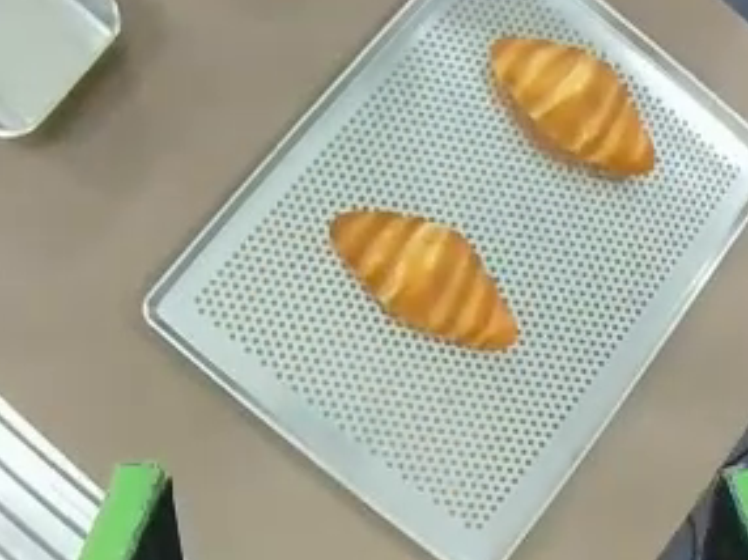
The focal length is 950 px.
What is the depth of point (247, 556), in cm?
61.2
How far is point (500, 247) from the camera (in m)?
0.684
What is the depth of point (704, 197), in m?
0.718
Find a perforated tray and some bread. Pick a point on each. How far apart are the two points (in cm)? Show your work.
Perforated tray: at (459, 443), depth ≈ 65.0 cm
Bread: at (419, 268), depth ≈ 62.2 cm
Difference across the image ≈ 12.7 cm
Depth difference = 65.0 - 62.2 = 2.8 cm
Straight-line distance = √(difference across the image² + depth difference²) = √(12.7² + 2.8²) = 13.0 cm
